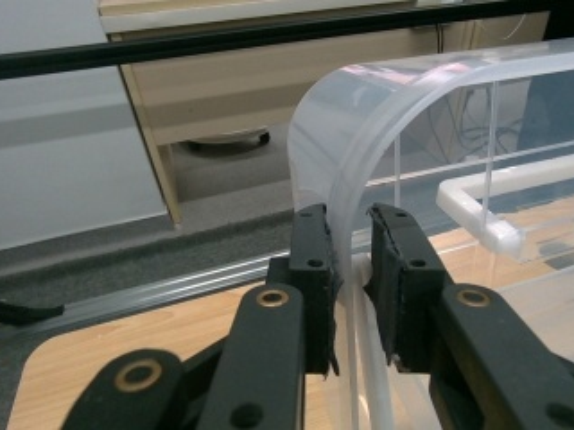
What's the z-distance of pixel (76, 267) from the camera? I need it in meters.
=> 1.33
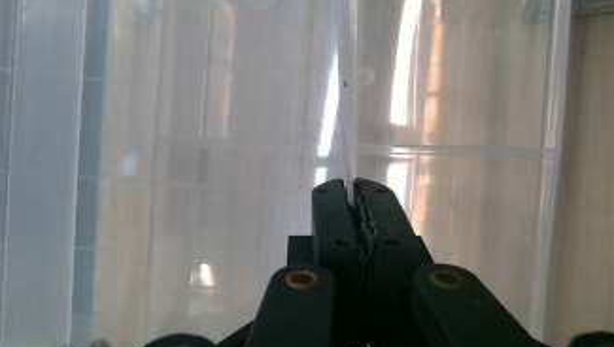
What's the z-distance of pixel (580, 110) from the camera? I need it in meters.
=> 0.25
